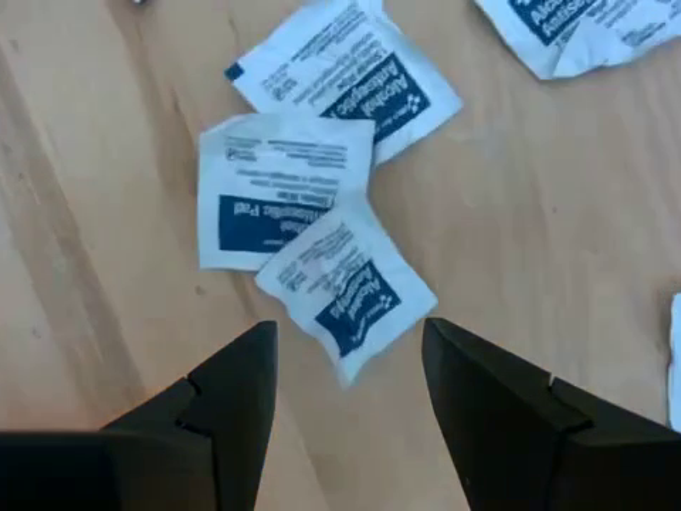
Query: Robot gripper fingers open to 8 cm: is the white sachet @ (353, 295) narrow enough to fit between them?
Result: Yep.
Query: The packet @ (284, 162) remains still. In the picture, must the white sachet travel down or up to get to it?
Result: Up.
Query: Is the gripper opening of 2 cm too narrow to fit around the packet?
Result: Yep.
